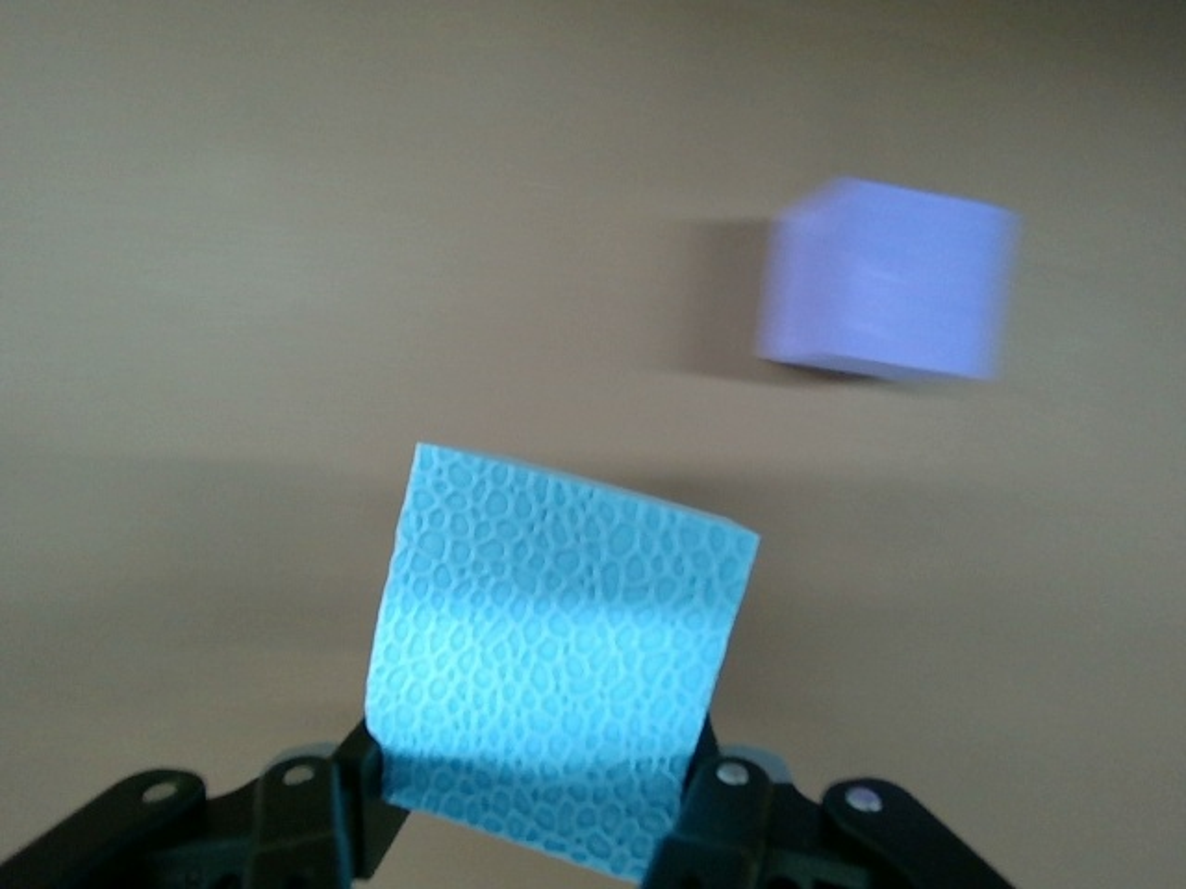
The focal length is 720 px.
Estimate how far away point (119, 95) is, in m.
0.27
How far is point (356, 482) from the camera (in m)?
0.29
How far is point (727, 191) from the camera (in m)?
0.30
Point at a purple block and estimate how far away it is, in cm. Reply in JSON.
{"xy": [886, 276], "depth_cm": 24.9}
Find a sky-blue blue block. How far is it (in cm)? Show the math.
Pixel: (558, 612)
Edges: (488, 830), (591, 482)
Apparent size = sqrt((591 - 488)**2 + (830 - 482)**2) = 363 px
Physical size ~ 6.2 cm
Distance from the camera = focal length * physical size / apparent size = 720 * 6.2 / 363 = 12.3 cm
